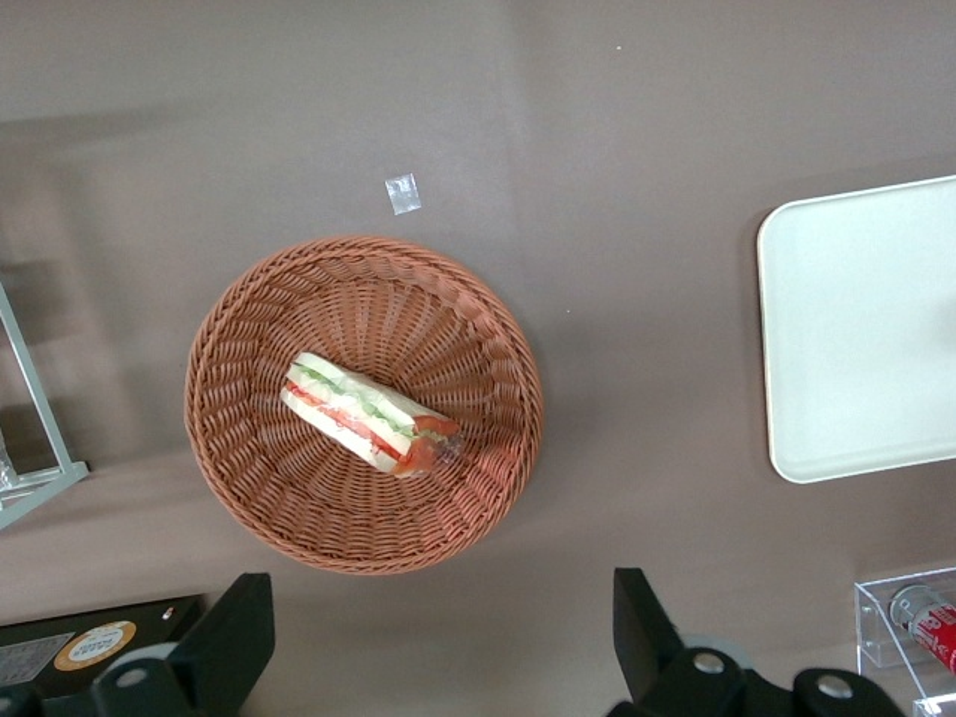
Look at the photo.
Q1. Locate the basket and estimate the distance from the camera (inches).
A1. (239, 478), 19.8 inches

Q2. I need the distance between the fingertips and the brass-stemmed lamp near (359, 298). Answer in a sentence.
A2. I can't tell, because I don't see any brass-stemmed lamp.

